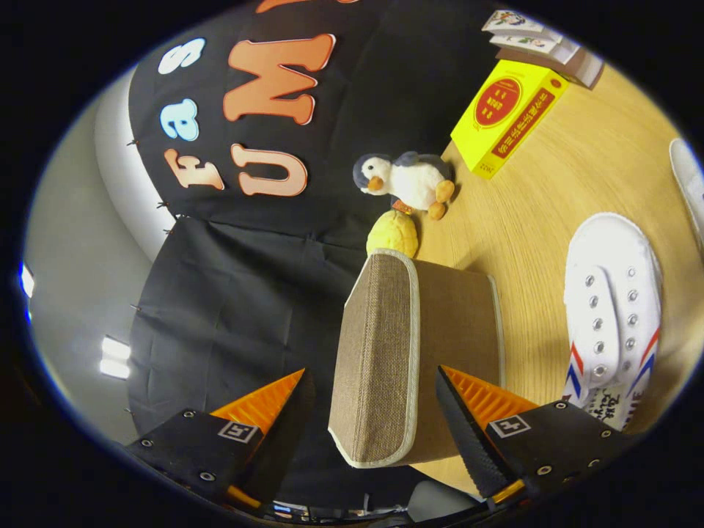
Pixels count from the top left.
What depth would a depth sensor at the camera report for the yellow carton at (507,116)? A rough figure will do. Estimated at 24 centimeters.
Would you say the yellow plush ball at (393,233) sits under 78 centimeters away from the camera? (Y/N) Y
At what distance from the camera does point (217,257) appear? A rough figure will do. 119 centimeters, roughly.
Of the two, point (218,269) and the box at (400,352), which is closest to the camera? the box at (400,352)
The penguin toy at (408,179) further away than the table at (554,198)? (Y/N) Y
For point (545,161) and point (455,138), which is farther from the camera? That's point (455,138).
